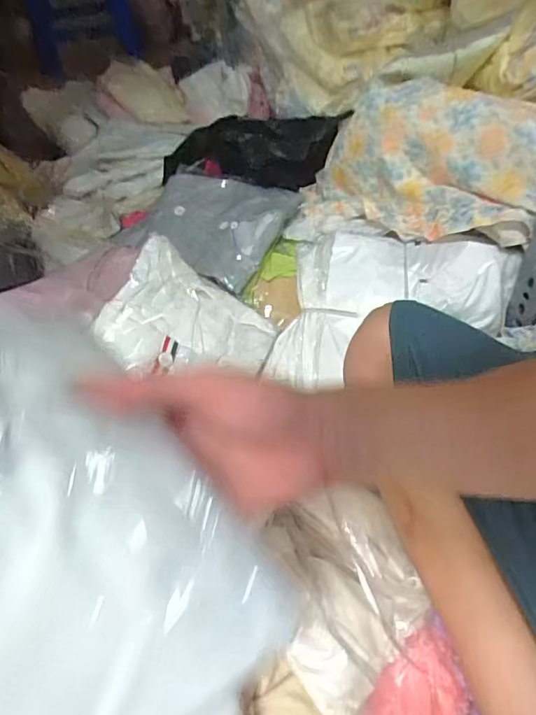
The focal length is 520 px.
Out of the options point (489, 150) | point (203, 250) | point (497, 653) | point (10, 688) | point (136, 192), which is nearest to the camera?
point (10, 688)

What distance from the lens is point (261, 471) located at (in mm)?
276

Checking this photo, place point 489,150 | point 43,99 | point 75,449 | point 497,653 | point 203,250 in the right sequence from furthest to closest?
point 43,99 → point 203,250 → point 489,150 → point 497,653 → point 75,449

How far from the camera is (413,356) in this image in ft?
1.525

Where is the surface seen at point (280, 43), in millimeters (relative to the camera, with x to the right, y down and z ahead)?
(26, -621, 1035)

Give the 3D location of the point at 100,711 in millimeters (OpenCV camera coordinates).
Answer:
(-52, 110, 163)

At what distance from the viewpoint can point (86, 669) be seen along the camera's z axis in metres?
0.164

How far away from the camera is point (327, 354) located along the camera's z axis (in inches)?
23.54

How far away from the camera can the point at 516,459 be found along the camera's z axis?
304 mm

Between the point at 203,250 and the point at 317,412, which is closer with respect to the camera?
the point at 317,412

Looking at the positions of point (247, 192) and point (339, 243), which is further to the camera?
point (247, 192)

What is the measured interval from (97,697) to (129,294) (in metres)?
0.493

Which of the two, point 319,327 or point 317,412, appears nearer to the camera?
point 317,412

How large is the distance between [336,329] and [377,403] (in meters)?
0.294

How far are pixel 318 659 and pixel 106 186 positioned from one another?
0.832m

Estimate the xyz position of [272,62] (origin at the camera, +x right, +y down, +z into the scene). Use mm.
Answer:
(9, -603, 1070)

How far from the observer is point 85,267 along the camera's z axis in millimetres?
742

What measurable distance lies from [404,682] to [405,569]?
9.2 centimetres

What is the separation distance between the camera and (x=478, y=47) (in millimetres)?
661

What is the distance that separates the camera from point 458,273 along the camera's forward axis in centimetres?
57.6

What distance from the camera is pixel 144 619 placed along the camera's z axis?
0.586 ft

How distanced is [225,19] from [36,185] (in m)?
0.583

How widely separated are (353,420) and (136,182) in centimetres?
81.9
